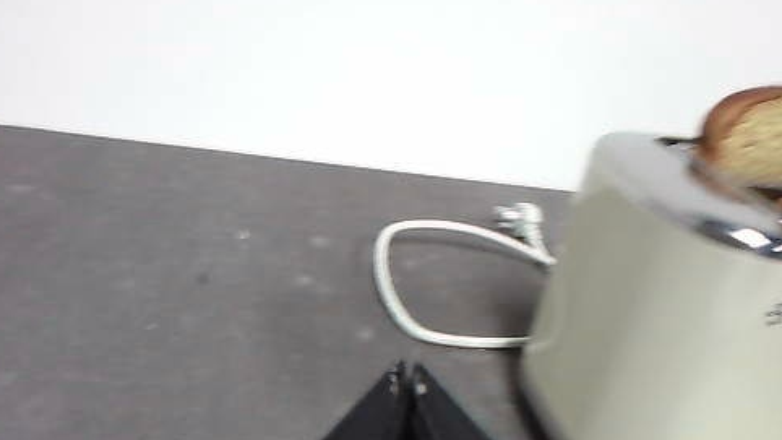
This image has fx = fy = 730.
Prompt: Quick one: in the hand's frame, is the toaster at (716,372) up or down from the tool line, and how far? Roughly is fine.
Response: 0.11 metres down.

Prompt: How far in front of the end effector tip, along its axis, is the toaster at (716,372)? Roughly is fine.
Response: 0.19 metres.

